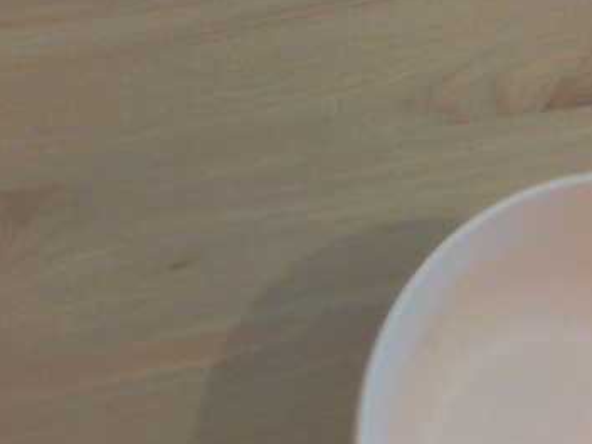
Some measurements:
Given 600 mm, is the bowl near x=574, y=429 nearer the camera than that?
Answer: yep
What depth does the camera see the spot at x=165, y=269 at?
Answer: Maybe 262 mm.
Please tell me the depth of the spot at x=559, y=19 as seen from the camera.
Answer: About 302 mm.
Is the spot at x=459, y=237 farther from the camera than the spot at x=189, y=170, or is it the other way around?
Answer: The spot at x=189, y=170 lies farther out.
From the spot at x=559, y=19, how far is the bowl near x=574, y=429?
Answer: That's roughly 119 mm.
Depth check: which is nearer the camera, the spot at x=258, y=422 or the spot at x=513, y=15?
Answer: Pretty sure it's the spot at x=258, y=422.
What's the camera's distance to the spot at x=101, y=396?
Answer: It's roughly 249 mm from the lens.
